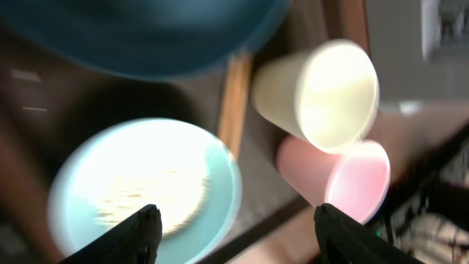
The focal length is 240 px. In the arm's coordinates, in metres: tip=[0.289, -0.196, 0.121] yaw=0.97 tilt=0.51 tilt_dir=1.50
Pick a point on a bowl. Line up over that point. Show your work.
Bowl: at (149, 143)
Spot straight below the gripper: (176, 149)
Gap right in the picture: about -0.020 m
Gap up in the picture: about 0.007 m
Picture right, in the arm's axes = (cos(yaw), sin(yaw)) = (cos(0.97), sin(0.97)) = (0.565, 0.825)
Picture up, in the arm's axes = (-sin(yaw), cos(yaw)) = (-0.825, 0.565)
Move = gap right * picture right + gap up * picture up = -0.020 * (0.565, 0.825) + 0.007 * (-0.825, 0.565) = (-0.017, -0.013) m
New position = tip + move = (0.289, -0.196) + (-0.017, -0.013) = (0.272, -0.209) m
Length of the move = sqrt((-0.017)^2 + (-0.013)^2) = 0.021 m
Lined up before moving (within 0.02 m)? 0.021 >= 0.02, so no
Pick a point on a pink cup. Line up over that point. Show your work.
Pink cup: at (347, 182)
Spot straight below the gripper: (176, 149)
Gap right in the picture: about 0.146 m
Gap up in the picture: about -0.038 m
Picture right, in the arm's axes = (cos(yaw), sin(yaw)) = (cos(0.97), sin(0.97)) = (0.565, 0.825)
Picture up, in the arm's axes = (-sin(yaw), cos(yaw)) = (-0.825, 0.565)
Move = gap right * picture right + gap up * picture up = 0.146 * (0.565, 0.825) + (-0.038) * (-0.825, 0.565) = (0.114, 0.099) m
New position = tip + move = (0.289, -0.196) + (0.114, 0.099) = (0.403, -0.097) m
Length of the move = sqrt(0.114^2 + 0.099^2) = 0.151 m
Lined up before moving (within 0.02 m)? 0.151 >= 0.02, so no
